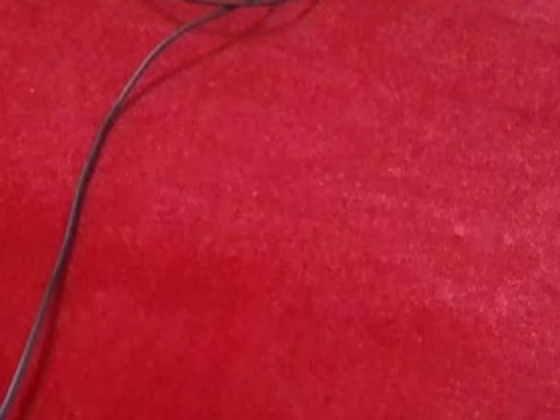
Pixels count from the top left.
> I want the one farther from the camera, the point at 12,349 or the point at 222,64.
The point at 222,64
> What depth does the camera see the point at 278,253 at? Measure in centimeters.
44.9 centimetres
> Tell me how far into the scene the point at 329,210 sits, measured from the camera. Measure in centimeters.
46.4 centimetres
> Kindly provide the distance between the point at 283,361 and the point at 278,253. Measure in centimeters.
4.6 centimetres
